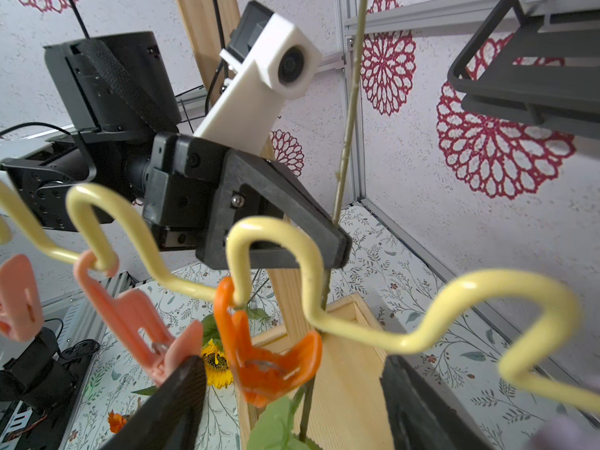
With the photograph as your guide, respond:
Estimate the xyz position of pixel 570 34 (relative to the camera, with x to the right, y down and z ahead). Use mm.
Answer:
(243, -160, 241)

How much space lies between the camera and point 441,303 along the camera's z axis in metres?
0.083

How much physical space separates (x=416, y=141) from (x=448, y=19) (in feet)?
0.689

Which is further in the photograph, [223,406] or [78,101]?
[223,406]

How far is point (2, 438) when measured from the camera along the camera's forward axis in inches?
17.13

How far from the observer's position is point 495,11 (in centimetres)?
26.1

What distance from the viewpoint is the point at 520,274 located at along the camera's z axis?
7.2 centimetres

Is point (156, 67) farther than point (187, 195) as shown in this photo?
Yes

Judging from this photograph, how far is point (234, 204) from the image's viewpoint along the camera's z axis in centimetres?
14.3

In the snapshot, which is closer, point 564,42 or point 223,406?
point 564,42

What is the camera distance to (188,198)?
0.461ft

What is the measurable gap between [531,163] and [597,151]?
0.067 metres

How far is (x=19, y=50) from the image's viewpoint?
476 mm

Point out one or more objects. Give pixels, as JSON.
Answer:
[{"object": "clothes hanger", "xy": [511, 282]}, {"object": "orange clothespin", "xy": [266, 358]}]

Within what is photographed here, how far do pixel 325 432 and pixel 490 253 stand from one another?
0.376m

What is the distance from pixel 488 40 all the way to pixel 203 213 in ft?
1.392

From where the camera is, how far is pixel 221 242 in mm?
149

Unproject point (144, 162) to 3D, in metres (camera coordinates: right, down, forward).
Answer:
(-0.111, -0.042, 0.184)
